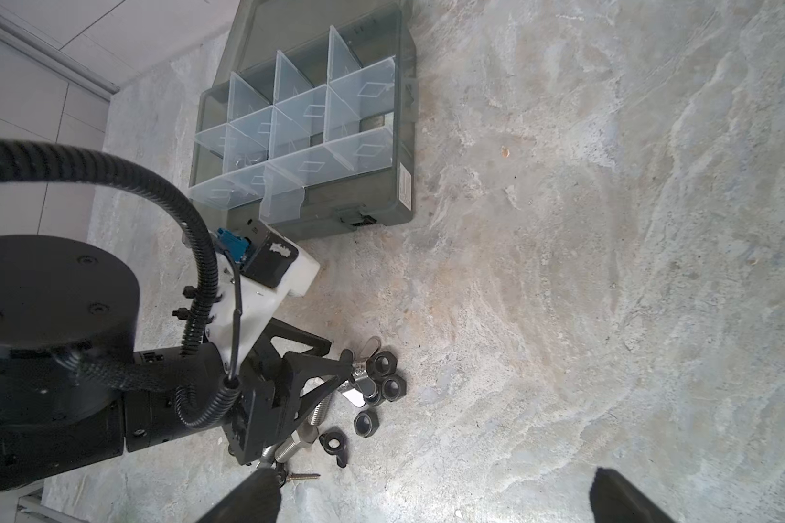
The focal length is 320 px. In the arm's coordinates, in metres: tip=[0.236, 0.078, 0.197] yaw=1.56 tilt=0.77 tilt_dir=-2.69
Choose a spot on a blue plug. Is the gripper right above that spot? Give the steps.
Blue plug: pixel (232, 244)
Going straight down, the gripper lands at: (521, 415)
Offset right in the image ≈ -0.163 m
Offset up in the image ≈ 0.112 m
Image right, in the arm's axes = (cos(yaw), sin(yaw)) = (cos(1.56), sin(1.56)) = (0.011, 1.000)
Image up, in the arm's axes = (-sin(yaw), cos(yaw)) = (-1.000, 0.011)
Move = offset right × image right + offset up × image up = -0.163 × (0.011, 1.000) + 0.112 × (-1.000, 0.011) = (-0.114, -0.162) m
Target = tip + move = (0.236, 0.078) + (-0.114, -0.162) = (0.122, -0.084) m
Distance to move = √((-0.114)² + (-0.162)²) = 0.198 m
Lined up (within 0.02 m)? 0.198 ≥ 0.02, so no
